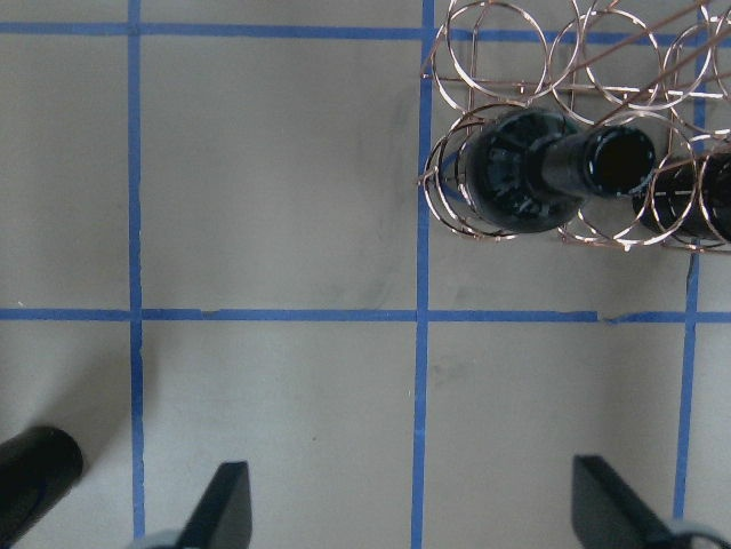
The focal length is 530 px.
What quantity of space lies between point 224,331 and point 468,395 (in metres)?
0.219

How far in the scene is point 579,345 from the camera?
46.3 centimetres

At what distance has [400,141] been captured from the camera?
44.5 centimetres

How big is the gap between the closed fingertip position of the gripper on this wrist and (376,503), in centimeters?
34.0

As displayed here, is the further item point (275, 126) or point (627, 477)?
point (627, 477)

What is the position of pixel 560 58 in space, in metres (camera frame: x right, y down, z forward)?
(0.158, -0.179, 0.444)

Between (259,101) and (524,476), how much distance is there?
1.305ft

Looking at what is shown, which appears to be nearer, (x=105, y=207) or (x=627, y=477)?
(x=105, y=207)

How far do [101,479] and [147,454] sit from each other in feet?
0.155

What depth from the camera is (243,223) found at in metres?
0.446

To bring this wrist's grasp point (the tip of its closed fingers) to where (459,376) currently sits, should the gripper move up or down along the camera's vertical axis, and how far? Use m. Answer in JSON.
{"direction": "down", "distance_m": 0.032}

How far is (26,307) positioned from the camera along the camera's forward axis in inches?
17.53

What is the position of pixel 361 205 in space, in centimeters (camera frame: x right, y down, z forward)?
(-0.9, -5.6, 44.8)

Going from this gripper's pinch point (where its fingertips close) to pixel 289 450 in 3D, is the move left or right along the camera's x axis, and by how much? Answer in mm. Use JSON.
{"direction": "left", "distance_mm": 83}

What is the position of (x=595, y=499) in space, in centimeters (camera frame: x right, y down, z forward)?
(5.5, 5.6, 13.0)

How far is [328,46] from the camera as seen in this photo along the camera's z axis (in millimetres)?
437

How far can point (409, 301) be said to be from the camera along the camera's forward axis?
455 mm

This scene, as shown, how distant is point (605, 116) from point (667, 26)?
0.093 m

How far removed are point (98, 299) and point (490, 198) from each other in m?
0.343

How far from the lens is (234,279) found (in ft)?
1.473

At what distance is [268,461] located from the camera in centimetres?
46.1

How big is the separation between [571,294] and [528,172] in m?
0.234

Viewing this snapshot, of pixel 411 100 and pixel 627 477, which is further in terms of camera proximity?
pixel 627 477

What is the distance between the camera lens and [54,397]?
452 millimetres

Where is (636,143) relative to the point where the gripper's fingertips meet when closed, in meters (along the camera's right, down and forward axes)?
(0.087, -0.107, 0.036)
